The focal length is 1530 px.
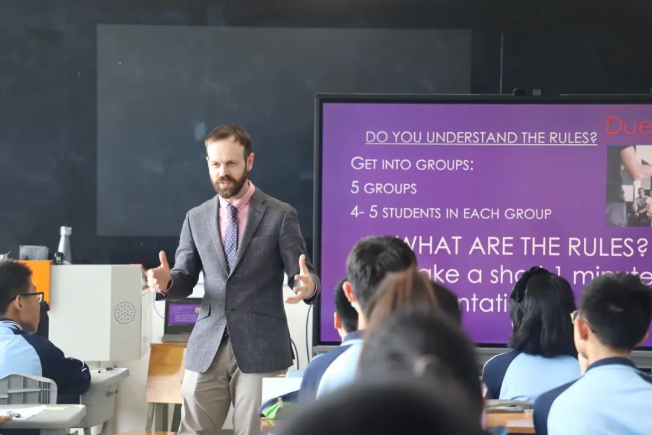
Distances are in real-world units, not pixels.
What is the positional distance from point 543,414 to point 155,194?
5.88 metres

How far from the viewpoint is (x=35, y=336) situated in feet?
22.0

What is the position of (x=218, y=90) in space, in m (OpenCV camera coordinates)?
(-0.68, -0.80, 9.65)

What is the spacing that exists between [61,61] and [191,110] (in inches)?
34.7

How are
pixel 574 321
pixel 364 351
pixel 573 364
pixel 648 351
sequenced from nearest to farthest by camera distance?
pixel 364 351
pixel 574 321
pixel 573 364
pixel 648 351

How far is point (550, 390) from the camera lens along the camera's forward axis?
4.12m

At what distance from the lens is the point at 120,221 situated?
9.68 m

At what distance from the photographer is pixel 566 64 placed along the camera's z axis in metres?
9.58

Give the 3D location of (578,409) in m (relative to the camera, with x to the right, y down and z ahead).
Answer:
(0.60, 0.46, 3.63)

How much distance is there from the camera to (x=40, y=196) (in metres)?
9.70

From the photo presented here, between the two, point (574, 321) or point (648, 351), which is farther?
point (648, 351)

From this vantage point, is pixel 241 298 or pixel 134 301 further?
pixel 134 301

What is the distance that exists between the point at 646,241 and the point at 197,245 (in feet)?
11.7

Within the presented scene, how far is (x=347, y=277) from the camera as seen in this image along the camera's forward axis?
400 cm

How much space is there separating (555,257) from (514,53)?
1.42m

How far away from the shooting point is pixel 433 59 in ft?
31.5

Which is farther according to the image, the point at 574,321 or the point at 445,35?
the point at 445,35

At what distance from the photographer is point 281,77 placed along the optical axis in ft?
31.6

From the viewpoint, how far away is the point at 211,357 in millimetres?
5862

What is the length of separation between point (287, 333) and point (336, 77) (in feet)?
12.1

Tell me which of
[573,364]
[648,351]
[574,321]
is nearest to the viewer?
[574,321]

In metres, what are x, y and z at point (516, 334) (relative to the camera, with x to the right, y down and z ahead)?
(0.71, 0.43, 5.68)

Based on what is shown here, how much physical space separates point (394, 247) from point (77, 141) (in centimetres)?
592
